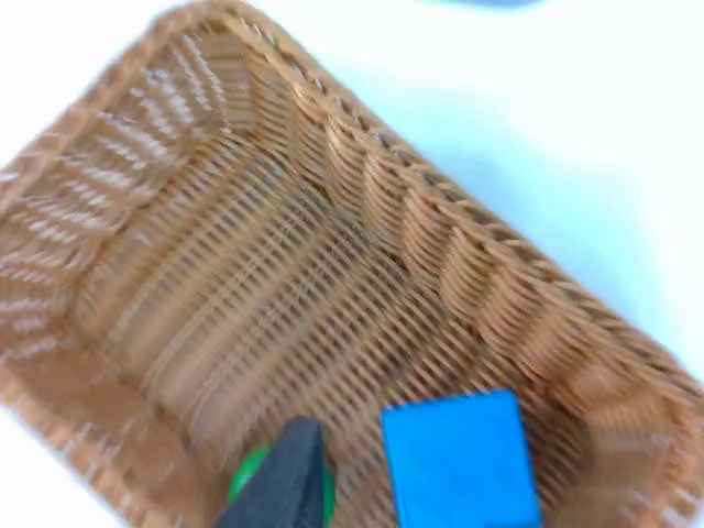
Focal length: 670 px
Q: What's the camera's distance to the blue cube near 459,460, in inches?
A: about 9.8in
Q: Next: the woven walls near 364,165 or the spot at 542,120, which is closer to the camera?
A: the woven walls near 364,165
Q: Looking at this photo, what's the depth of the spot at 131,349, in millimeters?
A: about 315mm
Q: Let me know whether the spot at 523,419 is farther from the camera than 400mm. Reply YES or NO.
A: NO
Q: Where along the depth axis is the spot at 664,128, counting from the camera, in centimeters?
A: about 34.6cm
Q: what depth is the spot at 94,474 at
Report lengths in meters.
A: about 0.257m
